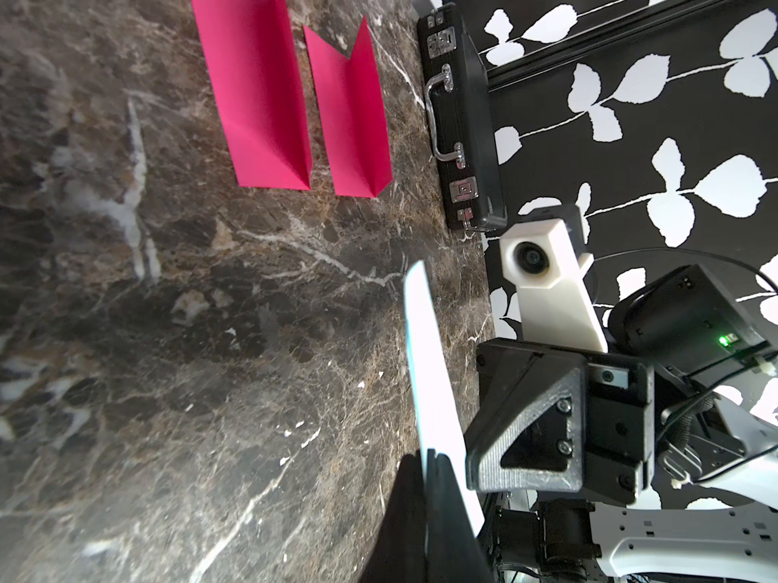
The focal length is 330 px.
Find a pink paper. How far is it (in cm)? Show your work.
Location: (245, 33)
Endpoints: (216, 101), (301, 83)
Apparent span = sqrt((301 - 216)^2 + (101 - 83)^2) = 87 px
True span: about 5.2 cm
Depth = focal length * true span / apparent span = 330 * 5.2 / 87 = 19.7 cm
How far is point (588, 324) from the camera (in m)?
0.184
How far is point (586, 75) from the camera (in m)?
0.685
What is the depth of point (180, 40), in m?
0.155
